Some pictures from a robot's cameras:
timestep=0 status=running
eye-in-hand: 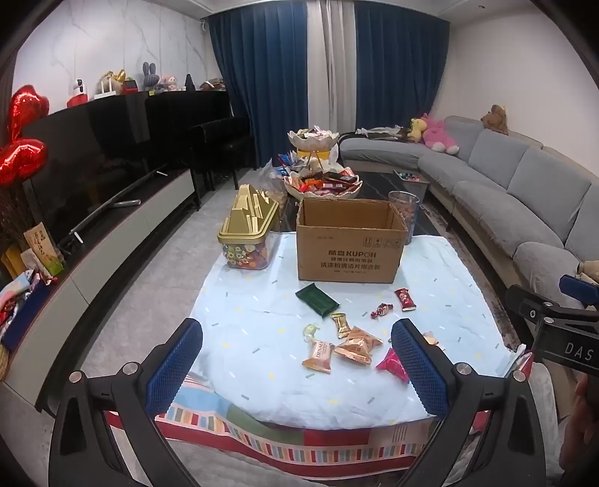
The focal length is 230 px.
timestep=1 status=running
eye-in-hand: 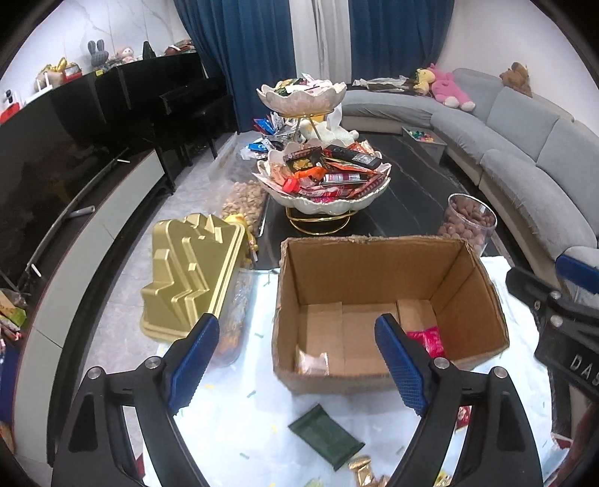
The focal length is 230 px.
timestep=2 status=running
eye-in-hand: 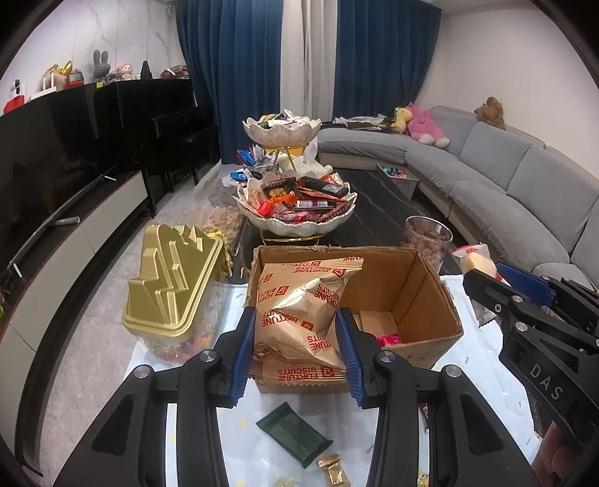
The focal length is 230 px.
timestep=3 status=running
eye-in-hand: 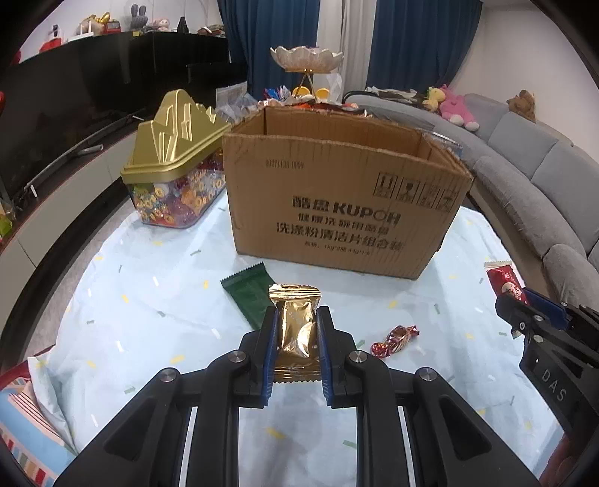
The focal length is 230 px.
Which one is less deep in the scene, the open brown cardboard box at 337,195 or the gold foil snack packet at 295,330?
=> gold foil snack packet
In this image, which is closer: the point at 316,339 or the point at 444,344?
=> point at 316,339
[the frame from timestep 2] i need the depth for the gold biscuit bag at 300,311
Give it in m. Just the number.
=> 0.103
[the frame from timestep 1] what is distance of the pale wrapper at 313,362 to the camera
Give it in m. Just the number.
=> 0.295
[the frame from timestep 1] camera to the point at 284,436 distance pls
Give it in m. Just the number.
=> 0.234
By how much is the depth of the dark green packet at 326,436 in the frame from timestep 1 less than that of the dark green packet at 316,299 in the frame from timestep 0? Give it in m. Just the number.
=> 0.266
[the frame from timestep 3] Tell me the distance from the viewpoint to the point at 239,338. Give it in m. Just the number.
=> 0.206
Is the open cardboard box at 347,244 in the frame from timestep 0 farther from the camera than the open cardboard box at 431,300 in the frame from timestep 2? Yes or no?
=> Yes
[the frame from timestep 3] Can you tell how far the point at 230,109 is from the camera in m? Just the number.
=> 0.448
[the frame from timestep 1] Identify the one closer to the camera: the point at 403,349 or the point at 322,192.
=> point at 403,349
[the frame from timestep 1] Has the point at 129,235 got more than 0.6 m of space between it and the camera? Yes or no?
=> Yes
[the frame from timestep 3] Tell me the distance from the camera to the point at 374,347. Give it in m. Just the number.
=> 0.199
